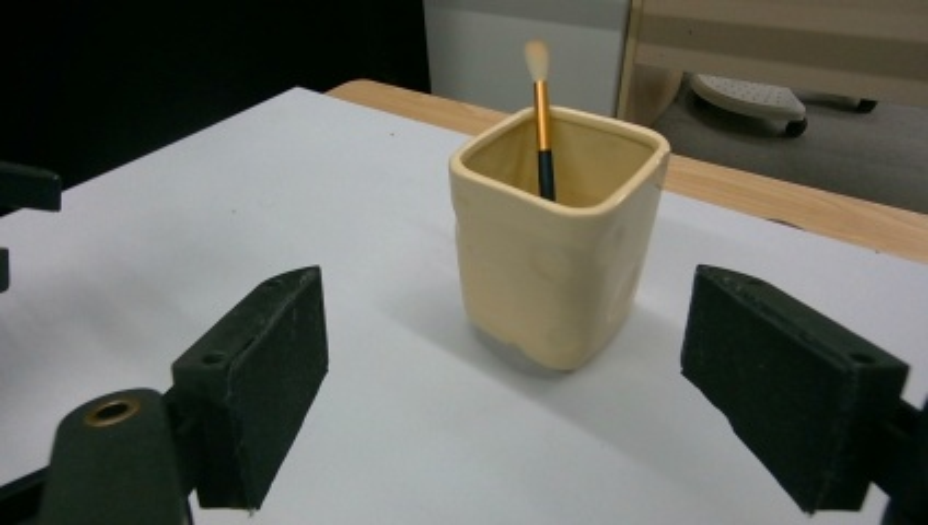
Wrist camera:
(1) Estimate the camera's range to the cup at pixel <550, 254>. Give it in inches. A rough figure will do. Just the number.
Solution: 8
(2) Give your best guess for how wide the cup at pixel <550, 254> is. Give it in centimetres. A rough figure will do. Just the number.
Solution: 10
